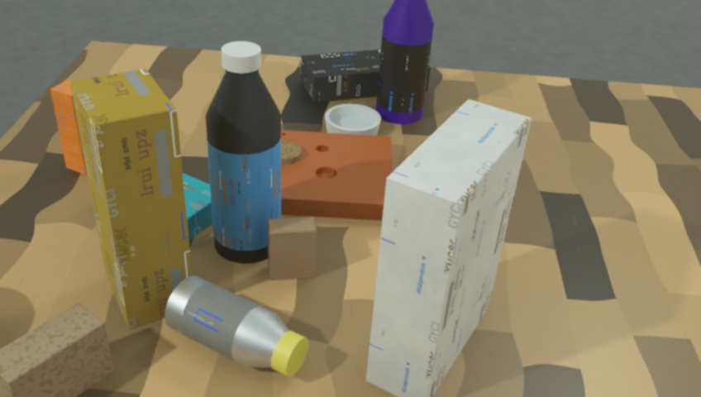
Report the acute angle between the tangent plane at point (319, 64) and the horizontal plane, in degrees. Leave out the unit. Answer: 0
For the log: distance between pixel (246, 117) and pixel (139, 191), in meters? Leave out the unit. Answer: 0.105
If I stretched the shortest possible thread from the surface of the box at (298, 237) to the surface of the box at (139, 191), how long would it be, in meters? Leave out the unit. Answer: 0.068
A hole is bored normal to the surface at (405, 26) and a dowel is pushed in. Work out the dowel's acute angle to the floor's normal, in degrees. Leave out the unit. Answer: 65
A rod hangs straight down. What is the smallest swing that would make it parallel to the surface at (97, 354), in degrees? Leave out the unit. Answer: 0
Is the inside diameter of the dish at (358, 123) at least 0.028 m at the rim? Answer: yes
